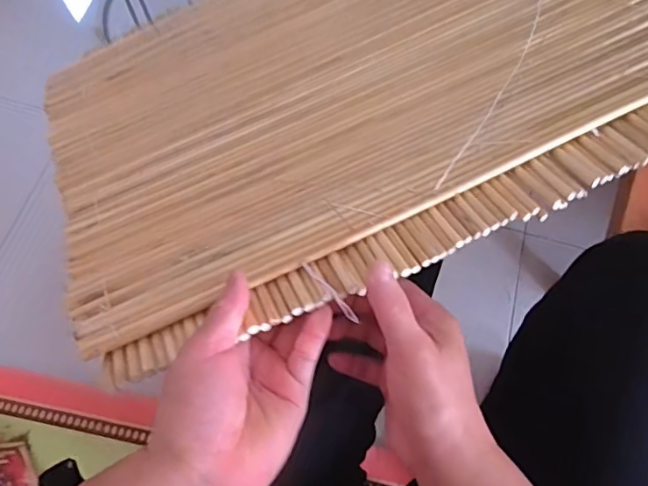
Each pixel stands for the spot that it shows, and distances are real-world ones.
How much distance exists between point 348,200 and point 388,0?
26.8 cm

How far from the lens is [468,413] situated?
287mm

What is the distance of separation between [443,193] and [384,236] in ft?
0.167

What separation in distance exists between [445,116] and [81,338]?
29.4 cm

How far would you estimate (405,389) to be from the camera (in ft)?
0.932

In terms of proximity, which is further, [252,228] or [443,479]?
[252,228]

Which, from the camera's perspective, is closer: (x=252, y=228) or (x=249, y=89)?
(x=252, y=228)

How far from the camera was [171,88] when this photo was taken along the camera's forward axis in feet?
1.620

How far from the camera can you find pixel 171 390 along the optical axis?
0.274 meters

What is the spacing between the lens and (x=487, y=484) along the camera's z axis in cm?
27.7

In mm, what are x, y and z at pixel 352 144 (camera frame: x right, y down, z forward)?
(22, -77, 387)

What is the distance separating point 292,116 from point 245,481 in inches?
11.04

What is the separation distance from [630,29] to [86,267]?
18.03 inches

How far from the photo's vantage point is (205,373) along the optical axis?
274mm

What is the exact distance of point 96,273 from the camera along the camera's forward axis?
1.128ft

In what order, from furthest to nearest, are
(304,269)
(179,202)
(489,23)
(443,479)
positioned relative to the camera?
(489,23), (179,202), (304,269), (443,479)

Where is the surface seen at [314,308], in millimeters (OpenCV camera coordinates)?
(-6, 39, 312)

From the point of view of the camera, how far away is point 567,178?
13.22 inches

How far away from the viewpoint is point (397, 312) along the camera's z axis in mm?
284

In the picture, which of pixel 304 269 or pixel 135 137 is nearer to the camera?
pixel 304 269

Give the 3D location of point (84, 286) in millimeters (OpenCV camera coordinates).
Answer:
(-158, 28, 338)

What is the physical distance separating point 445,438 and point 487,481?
0.106 ft

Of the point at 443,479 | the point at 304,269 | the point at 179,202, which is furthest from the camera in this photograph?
the point at 179,202
